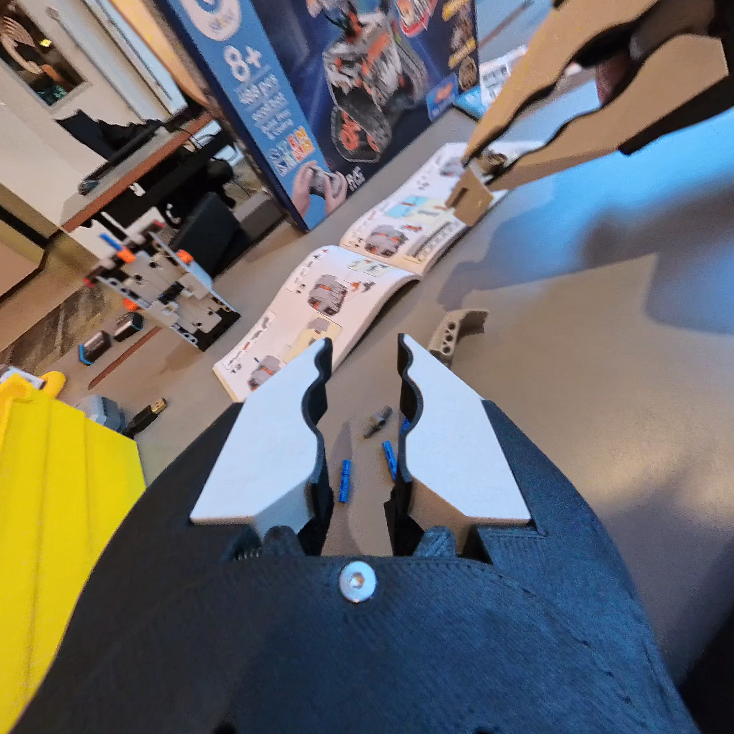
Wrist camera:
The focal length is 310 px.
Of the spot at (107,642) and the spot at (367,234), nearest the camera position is the spot at (107,642).
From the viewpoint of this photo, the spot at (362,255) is two hundred ninety-nine millimetres away.
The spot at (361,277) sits two hundred sixty-one millimetres from the camera.
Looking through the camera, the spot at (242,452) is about seventy-eight millimetres away.
